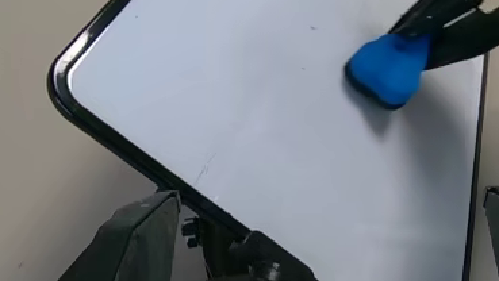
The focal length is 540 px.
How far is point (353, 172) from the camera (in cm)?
24.4
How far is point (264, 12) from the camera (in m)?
0.240
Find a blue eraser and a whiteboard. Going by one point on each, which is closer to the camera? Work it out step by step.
Blue eraser: pixel (387, 69), depth: about 26.8 cm
Whiteboard: pixel (215, 70), depth: about 20.7 cm
Depths: 20.7 < 26.8
Closer: whiteboard
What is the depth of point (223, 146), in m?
0.197
